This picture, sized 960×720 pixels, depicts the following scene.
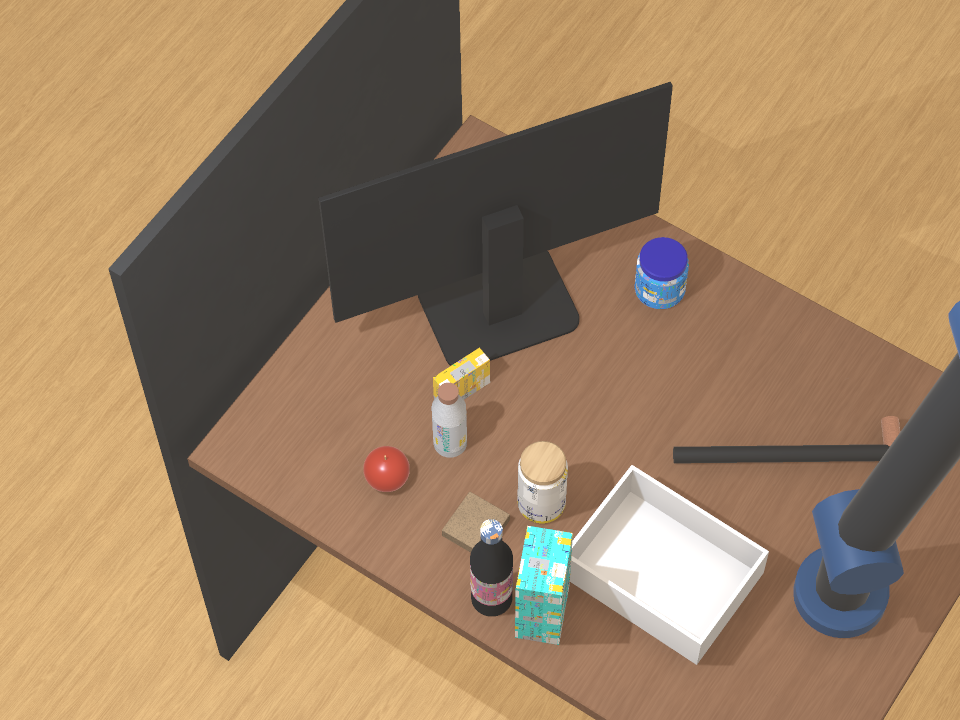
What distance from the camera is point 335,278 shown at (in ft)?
10.485

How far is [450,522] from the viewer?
325.1cm

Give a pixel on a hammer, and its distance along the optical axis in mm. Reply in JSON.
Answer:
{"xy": [791, 451], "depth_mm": 3300}

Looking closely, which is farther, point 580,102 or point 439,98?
point 580,102

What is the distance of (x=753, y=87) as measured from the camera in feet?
15.350

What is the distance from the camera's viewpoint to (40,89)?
4.690 meters

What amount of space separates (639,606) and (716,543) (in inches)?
7.14

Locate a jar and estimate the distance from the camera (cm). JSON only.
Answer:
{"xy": [661, 273], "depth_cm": 337.3}

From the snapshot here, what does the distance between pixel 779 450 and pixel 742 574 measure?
0.202m

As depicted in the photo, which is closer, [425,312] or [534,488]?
[534,488]

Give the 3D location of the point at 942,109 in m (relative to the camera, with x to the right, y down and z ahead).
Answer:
(0.968, -0.524, 4.647)

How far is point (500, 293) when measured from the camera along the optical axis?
3.359 meters

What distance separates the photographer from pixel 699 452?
10.826 ft

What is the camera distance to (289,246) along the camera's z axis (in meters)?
3.326

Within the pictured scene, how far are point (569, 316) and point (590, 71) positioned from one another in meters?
1.382

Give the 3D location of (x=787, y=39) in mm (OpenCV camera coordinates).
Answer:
(656, -684, 4741)

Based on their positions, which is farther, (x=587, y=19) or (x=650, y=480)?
(x=587, y=19)

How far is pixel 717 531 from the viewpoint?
3.208 m

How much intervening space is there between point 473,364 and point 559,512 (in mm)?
259
